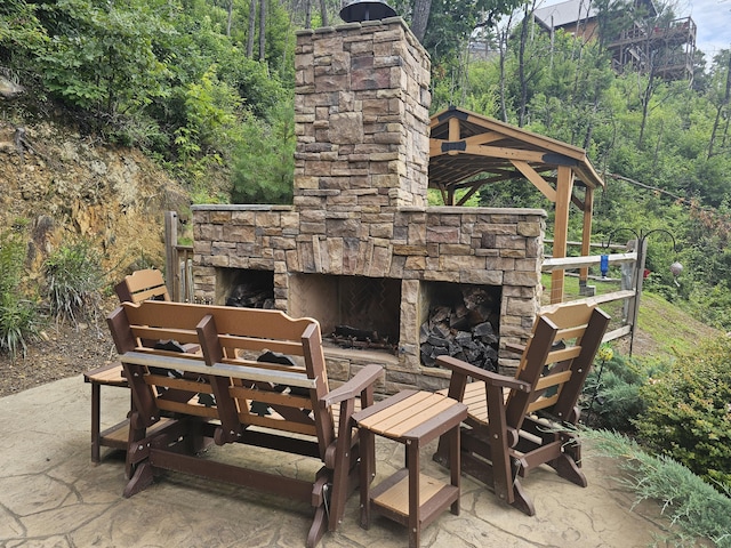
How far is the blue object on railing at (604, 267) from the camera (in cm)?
489.6
